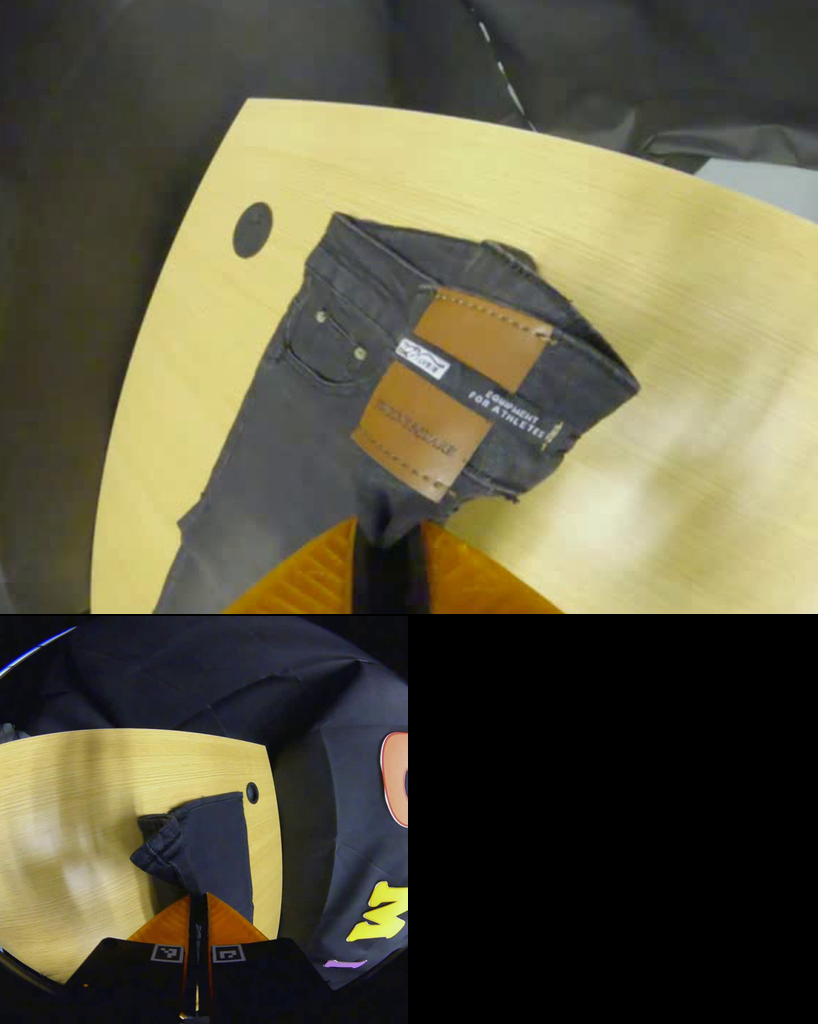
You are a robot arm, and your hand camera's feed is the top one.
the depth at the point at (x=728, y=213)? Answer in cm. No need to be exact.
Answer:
19 centimetres
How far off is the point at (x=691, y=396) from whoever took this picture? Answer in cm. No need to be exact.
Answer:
19 centimetres
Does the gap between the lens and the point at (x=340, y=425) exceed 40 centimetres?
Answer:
Nope
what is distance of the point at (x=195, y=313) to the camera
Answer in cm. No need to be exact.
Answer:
42 centimetres
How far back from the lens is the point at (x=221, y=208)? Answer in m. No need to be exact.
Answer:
0.44 metres
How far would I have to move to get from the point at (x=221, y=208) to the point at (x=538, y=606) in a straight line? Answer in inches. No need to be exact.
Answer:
18 inches
